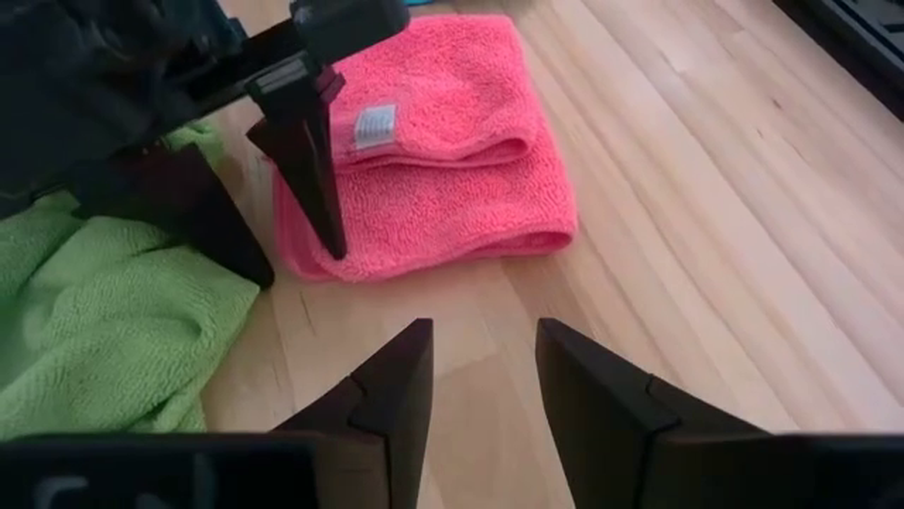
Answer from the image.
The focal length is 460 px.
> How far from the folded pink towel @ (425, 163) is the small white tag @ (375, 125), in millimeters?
32 mm.
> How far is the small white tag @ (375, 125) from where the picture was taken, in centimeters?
23.1 cm.
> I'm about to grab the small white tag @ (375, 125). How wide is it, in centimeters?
1.9 cm.
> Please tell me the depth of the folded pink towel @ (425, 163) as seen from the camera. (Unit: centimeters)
23.6 cm.
